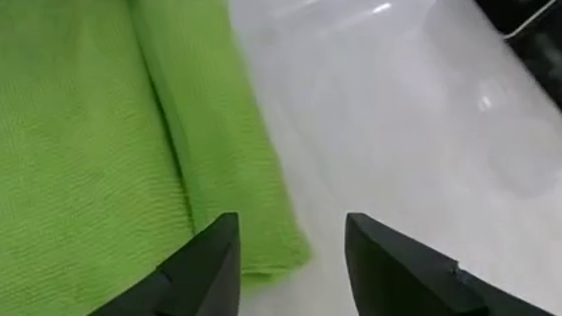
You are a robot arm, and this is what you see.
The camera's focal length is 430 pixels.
Between the spot at pixel column 498, row 103 and the spot at pixel column 122, row 50, the one more in the foreground is the spot at pixel column 122, row 50.
The camera is separated from the spot at pixel column 483, row 190 by 0.178 m.
In this image, the depth of the spot at pixel column 293, row 120 is roughly 0.176 m.
